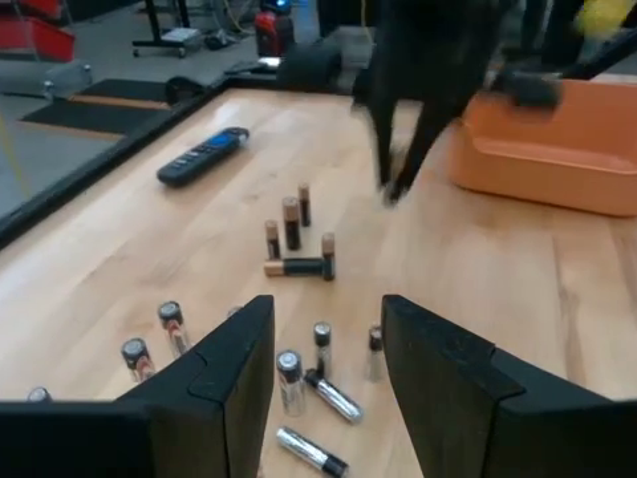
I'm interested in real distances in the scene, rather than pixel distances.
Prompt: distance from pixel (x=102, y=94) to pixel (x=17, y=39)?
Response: roughly 73.4 cm

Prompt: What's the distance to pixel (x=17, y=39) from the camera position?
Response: roughly 322.9 cm

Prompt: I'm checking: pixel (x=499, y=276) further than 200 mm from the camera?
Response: yes

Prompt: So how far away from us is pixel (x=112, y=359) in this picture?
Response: roughly 30.3 cm

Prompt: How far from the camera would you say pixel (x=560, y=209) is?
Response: roughly 43.4 cm

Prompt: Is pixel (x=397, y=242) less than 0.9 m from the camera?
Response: yes

